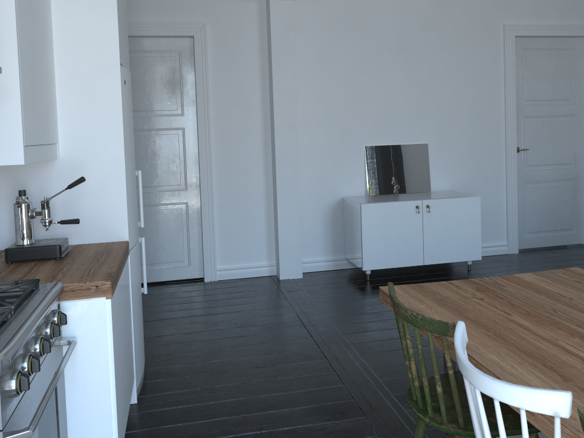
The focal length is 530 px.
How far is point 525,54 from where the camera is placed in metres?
5.68

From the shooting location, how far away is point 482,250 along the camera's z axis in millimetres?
5824

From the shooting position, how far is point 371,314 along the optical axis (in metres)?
4.20

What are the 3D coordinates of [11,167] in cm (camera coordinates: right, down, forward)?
(-141, -26, 265)

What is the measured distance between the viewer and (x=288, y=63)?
16.1 feet

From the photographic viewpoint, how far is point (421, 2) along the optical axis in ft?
17.3

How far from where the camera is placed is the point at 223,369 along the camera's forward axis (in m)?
3.34

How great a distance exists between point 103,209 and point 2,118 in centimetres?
84

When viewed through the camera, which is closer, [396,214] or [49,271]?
[49,271]

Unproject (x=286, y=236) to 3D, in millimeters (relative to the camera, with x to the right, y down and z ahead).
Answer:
(-55, 166, 5149)

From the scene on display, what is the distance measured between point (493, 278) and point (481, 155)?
3.49m

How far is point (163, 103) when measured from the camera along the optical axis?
16.2ft

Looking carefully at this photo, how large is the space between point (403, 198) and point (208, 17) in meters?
5.39

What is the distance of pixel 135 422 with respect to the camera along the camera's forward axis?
2787 mm

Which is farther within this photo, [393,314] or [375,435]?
[393,314]

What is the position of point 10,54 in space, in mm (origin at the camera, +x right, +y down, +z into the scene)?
(-1090, -632, 1988)

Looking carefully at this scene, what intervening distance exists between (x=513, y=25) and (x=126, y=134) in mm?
4518

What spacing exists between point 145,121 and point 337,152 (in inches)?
75.0

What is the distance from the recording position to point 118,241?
2809mm

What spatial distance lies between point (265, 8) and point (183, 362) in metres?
3.31

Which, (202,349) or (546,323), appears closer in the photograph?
(546,323)

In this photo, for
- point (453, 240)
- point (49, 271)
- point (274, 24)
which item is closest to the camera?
point (49, 271)

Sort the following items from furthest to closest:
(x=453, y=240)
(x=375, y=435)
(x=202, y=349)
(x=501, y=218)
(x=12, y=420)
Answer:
(x=501, y=218) → (x=453, y=240) → (x=202, y=349) → (x=375, y=435) → (x=12, y=420)
